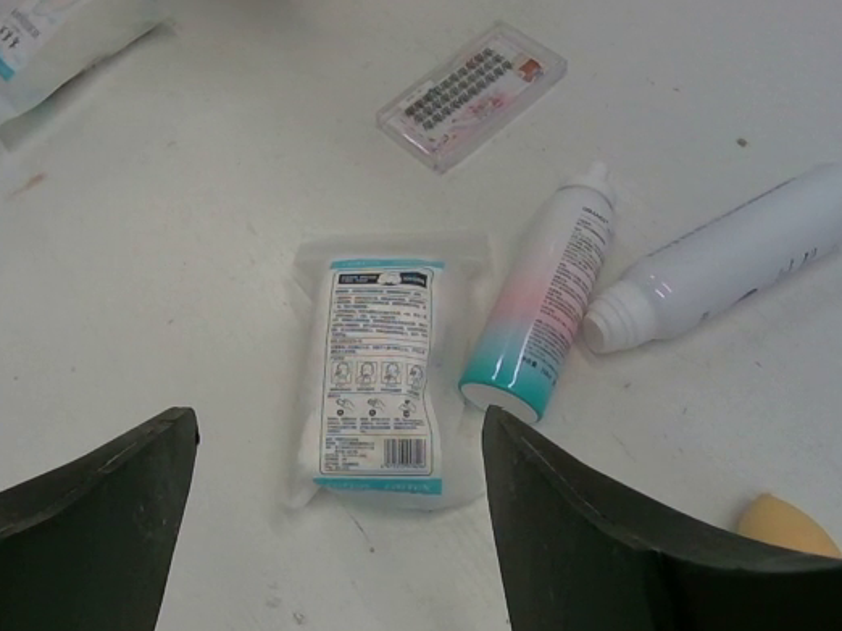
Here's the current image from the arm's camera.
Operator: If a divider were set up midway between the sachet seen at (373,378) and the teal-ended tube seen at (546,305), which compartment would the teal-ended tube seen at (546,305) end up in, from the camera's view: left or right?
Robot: Right.
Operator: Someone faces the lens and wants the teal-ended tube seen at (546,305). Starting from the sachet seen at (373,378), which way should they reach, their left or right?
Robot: Left.
